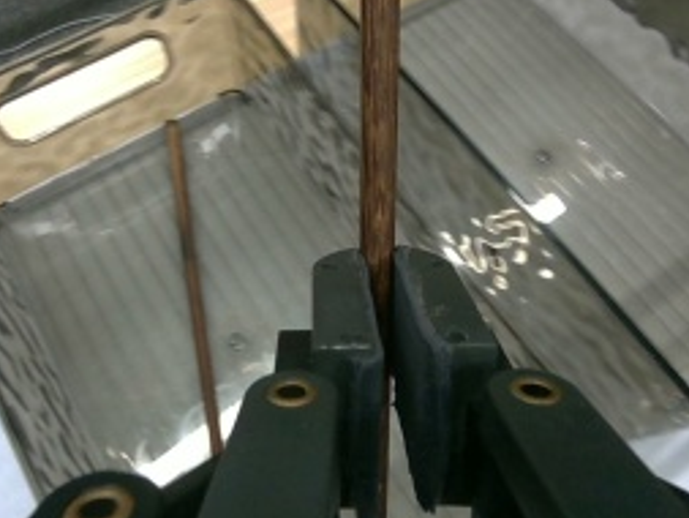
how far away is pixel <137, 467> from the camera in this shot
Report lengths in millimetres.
244 mm.
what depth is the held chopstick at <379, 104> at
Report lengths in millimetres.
85 mm.
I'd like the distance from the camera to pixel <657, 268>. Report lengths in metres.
0.292 m.
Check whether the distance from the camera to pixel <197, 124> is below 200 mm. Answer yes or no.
No.
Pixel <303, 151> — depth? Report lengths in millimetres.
289 mm.
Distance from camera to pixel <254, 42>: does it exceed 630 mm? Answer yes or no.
No.
